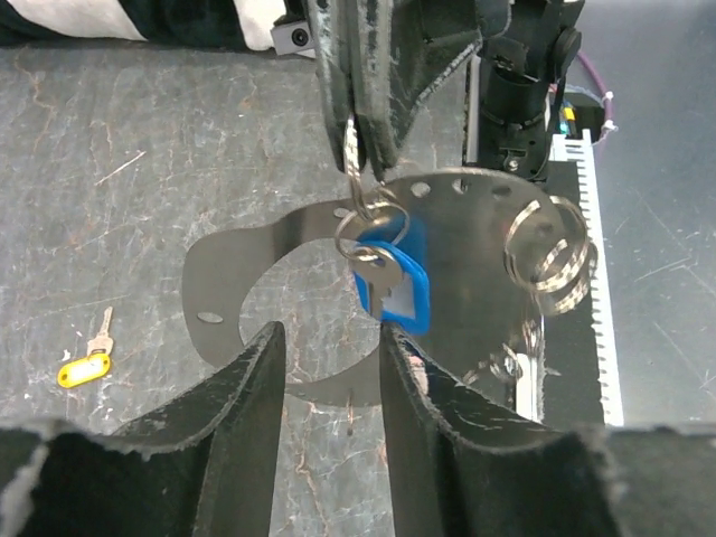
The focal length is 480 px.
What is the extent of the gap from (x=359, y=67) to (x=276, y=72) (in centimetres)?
57.8

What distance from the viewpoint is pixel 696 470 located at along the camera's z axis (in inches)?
1.28

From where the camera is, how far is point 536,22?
1.354 ft

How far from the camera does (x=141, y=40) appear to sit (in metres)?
0.657

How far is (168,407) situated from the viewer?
84 mm

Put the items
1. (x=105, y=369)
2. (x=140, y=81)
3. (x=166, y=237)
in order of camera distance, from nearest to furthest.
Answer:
(x=105, y=369) → (x=166, y=237) → (x=140, y=81)

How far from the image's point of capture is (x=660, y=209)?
18.65 inches

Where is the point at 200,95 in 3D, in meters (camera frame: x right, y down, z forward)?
(-0.201, -0.220, 0.606)

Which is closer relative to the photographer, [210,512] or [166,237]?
[210,512]

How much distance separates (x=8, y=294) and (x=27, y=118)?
0.896ft

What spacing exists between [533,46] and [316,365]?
33.4 centimetres

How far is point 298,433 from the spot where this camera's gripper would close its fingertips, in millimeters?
269

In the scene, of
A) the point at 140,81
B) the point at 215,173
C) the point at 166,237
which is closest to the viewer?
the point at 166,237

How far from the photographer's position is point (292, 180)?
0.524 m

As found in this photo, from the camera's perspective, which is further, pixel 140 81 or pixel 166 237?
pixel 140 81

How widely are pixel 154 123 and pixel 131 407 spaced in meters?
0.353

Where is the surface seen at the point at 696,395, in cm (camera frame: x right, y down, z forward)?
(26.2, 9.9, 38.4)

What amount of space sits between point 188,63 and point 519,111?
434mm

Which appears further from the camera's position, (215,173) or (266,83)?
(266,83)

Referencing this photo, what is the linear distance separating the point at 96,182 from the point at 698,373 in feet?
2.028

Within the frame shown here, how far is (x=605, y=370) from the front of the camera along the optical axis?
39.9 centimetres

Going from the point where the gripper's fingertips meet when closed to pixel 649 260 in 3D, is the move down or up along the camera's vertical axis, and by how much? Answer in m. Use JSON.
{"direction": "up", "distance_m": 0.027}

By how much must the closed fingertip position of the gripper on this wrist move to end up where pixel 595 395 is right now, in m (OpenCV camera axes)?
(0.196, 0.081, 0.239)

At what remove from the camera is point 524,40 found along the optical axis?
0.425 metres

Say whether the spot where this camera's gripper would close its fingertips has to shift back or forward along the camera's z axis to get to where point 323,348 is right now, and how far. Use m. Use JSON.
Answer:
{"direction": "forward", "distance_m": 0.276}

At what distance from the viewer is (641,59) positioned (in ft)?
1.909

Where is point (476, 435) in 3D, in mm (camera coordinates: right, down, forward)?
(17, 24, 71)
